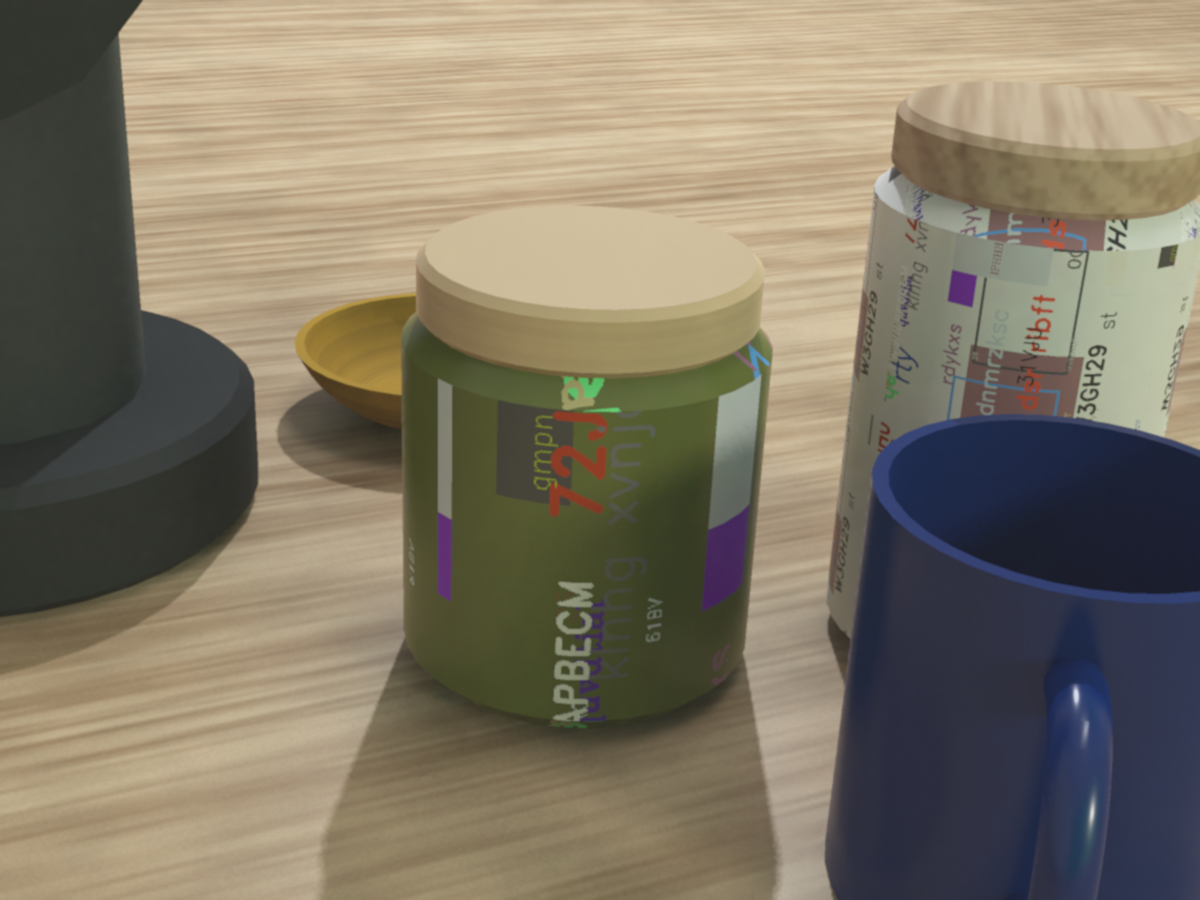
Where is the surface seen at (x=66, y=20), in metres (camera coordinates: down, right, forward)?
(-0.094, -0.117, 0.353)

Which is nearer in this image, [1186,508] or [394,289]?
[1186,508]

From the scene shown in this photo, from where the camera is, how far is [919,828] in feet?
0.949

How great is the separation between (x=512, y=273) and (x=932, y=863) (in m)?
0.146

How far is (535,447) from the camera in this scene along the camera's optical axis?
0.331 m

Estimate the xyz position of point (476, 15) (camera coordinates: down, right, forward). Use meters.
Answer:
(-0.319, -0.091, 1.182)

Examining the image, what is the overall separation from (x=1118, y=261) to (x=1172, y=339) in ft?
0.098

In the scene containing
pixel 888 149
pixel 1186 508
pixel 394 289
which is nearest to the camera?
pixel 1186 508

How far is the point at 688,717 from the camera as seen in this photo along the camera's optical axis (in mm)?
372

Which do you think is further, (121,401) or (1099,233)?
(121,401)

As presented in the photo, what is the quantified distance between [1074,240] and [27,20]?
22.9 cm

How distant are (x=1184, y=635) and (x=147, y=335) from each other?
324 millimetres

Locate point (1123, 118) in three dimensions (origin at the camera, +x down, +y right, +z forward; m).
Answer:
(-0.073, 0.115, 0.354)

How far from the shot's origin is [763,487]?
0.484 m

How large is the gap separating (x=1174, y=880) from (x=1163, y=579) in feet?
0.208

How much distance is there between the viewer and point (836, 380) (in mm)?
564

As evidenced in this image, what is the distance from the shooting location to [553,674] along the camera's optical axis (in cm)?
35.3

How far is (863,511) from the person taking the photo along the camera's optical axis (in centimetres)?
38.2

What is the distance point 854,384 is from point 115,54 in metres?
0.204

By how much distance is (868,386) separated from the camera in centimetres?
37.3

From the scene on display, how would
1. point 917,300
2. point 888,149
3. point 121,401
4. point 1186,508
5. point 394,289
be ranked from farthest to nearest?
1. point 888,149
2. point 394,289
3. point 121,401
4. point 917,300
5. point 1186,508

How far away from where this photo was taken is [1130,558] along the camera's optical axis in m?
0.326
